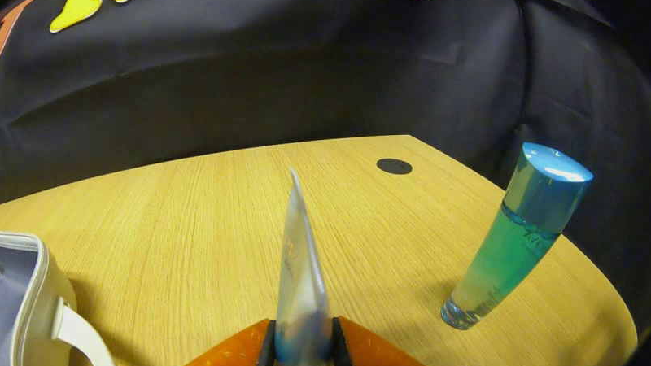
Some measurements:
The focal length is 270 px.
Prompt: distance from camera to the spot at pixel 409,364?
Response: About 7.5 centimeters.

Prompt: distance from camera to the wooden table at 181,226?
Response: About 21.9 centimeters.

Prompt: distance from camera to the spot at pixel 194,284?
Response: About 16.0 centimeters.

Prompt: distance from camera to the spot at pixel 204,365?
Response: About 6.9 centimeters.

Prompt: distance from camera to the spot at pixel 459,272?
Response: About 18.6 centimeters.

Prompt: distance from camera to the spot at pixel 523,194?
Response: About 9.0 centimeters.

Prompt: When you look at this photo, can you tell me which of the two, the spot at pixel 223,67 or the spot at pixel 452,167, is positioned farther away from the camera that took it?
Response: The spot at pixel 452,167.

